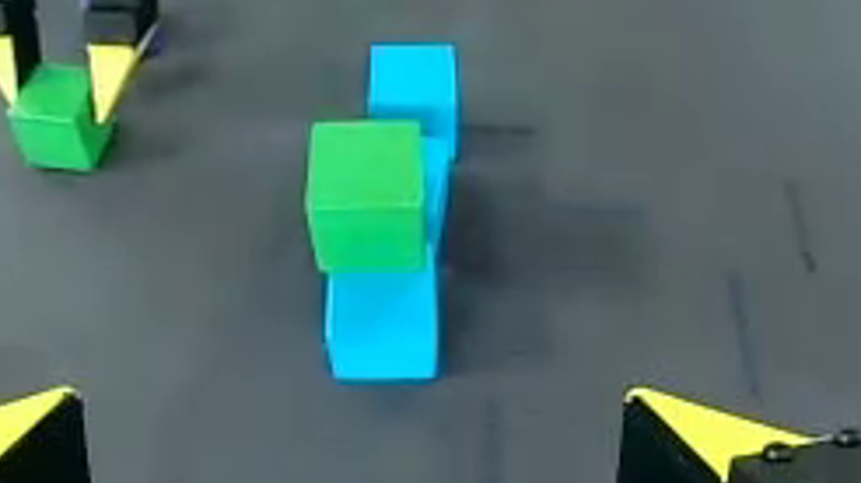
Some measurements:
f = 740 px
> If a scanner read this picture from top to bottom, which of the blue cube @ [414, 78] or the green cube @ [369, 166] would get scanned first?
the blue cube
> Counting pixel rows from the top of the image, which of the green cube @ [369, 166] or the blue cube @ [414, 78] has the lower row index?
the blue cube
